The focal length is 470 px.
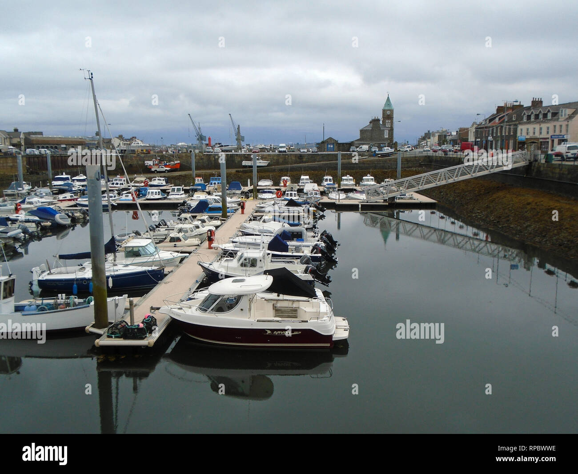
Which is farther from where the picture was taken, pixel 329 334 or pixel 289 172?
pixel 289 172

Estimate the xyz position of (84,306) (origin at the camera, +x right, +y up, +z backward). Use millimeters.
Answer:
(-6692, -2287, -15391)

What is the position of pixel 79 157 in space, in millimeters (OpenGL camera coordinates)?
(-8722, 3293, -19547)

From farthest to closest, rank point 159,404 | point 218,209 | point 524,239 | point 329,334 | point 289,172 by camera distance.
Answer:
point 289,172
point 218,209
point 524,239
point 329,334
point 159,404

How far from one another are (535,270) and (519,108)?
201 feet

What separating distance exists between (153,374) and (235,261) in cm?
703

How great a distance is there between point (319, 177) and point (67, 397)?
60375mm

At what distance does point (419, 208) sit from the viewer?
4631 centimetres

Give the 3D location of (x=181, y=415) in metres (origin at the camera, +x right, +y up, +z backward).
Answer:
(-2.65, -4.38, -11.55)

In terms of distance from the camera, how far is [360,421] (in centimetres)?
1126

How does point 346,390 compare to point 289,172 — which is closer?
point 346,390

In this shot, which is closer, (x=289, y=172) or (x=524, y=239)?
(x=524, y=239)

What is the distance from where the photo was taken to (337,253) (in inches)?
1118

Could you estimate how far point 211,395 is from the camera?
12617 mm

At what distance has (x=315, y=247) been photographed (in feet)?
79.9

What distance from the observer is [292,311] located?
1542 centimetres

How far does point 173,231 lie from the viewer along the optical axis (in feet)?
94.2

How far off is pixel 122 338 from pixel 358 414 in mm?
7332

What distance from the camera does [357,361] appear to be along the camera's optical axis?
14391mm

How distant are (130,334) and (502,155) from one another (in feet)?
122

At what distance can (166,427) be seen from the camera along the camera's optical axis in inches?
437

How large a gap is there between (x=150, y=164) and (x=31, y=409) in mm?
68432

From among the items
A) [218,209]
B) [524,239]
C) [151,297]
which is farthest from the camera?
[218,209]
